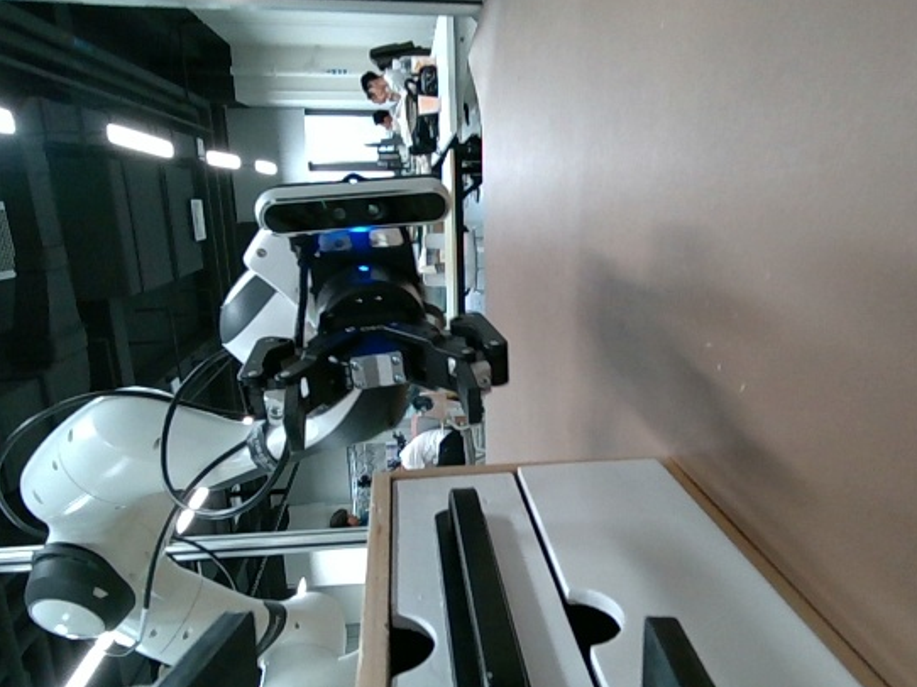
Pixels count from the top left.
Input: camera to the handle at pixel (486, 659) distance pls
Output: 21.3cm from the camera.
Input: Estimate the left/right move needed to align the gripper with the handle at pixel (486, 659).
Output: 0.7cm right to line up with the handle at pixel (486, 659).
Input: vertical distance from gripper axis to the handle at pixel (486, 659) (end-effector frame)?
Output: Roughly 3.3cm down.
